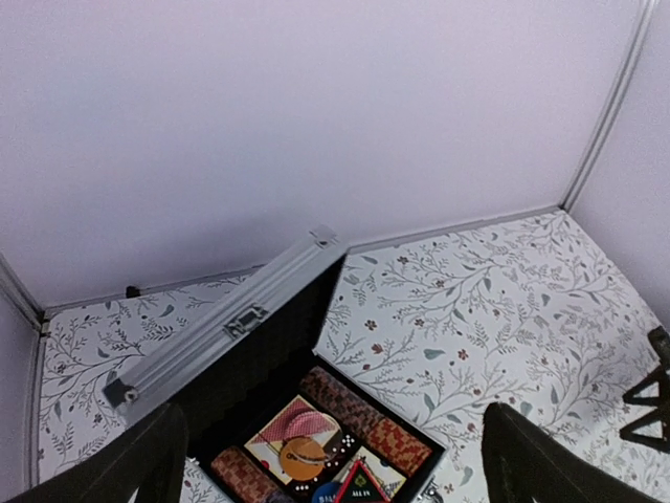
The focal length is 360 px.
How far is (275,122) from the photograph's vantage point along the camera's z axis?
0.418 metres

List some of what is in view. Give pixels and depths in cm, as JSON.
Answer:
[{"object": "triangular token", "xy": [361, 487], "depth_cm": 31.7}, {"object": "latch", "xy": [245, 321], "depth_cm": 22.2}, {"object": "deck", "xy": [296, 424], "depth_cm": 36.7}, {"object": "round token", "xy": [305, 457], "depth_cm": 33.6}]

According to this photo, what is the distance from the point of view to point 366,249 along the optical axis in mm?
615

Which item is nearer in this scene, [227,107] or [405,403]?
[227,107]

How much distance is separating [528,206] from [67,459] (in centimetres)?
97.5

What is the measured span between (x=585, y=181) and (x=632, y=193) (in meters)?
0.140

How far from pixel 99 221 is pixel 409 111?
458mm

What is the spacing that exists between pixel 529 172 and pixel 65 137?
80.1 centimetres

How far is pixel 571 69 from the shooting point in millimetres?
501

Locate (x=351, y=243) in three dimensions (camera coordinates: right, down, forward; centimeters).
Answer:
(3.3, -0.6, 62.3)

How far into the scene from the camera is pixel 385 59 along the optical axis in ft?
1.320

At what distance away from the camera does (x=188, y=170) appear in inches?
16.53

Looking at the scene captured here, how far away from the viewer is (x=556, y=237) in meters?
0.684

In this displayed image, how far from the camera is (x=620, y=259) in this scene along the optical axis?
25.33 inches

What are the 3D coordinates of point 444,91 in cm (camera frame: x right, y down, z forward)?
(16.1, -22.3, 46.5)

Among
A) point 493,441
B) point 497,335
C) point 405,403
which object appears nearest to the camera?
point 493,441

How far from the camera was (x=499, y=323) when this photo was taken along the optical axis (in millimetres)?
518

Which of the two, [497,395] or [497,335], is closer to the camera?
[497,395]
